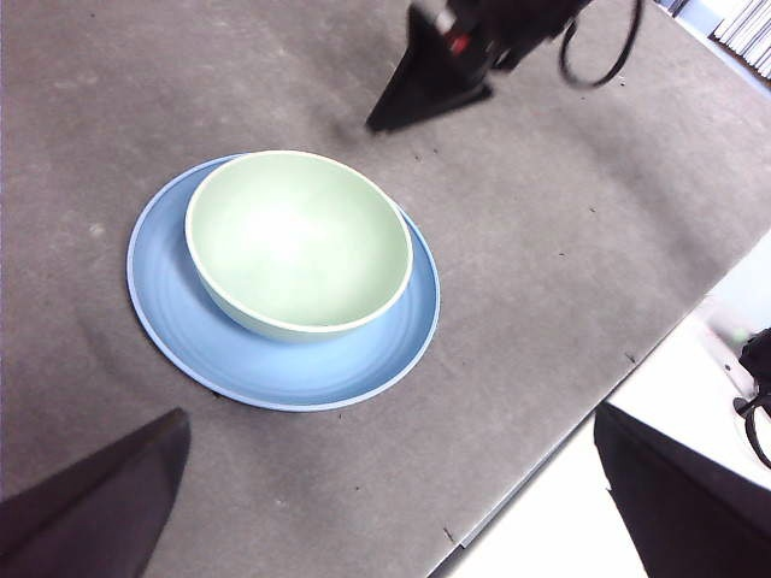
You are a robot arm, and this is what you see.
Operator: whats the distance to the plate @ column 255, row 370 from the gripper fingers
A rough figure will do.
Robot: around 0.23 m
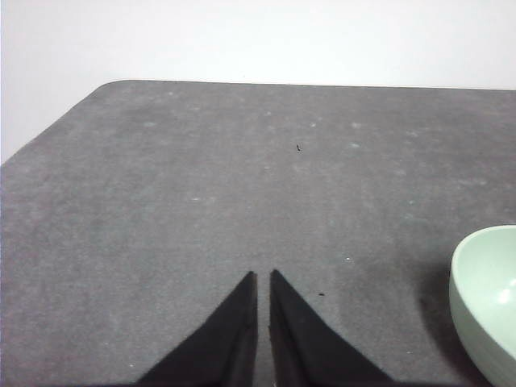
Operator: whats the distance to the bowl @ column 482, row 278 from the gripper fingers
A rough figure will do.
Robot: around 0.20 m
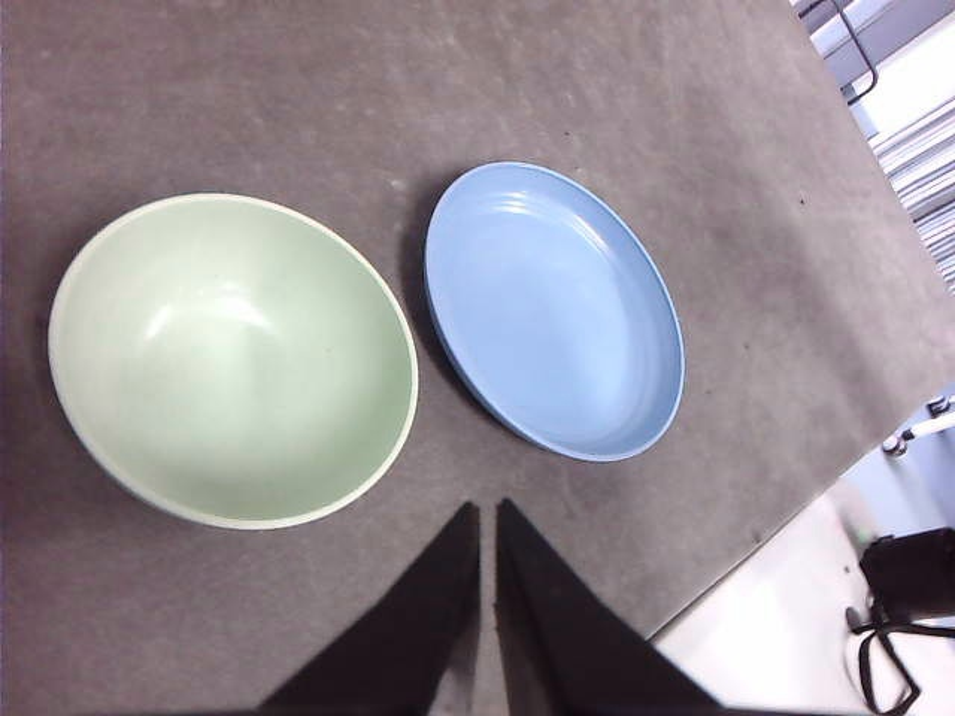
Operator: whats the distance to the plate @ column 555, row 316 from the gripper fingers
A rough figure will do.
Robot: around 0.32 m
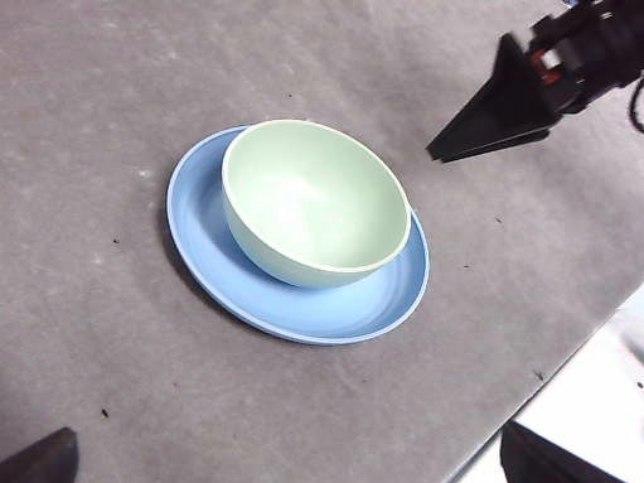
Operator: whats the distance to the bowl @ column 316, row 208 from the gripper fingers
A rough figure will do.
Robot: around 0.35 m
